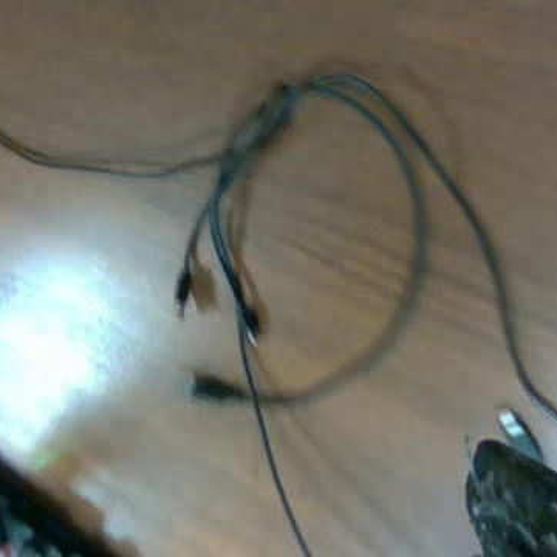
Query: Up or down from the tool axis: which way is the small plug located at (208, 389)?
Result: down
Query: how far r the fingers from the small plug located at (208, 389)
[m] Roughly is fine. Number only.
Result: 0.28
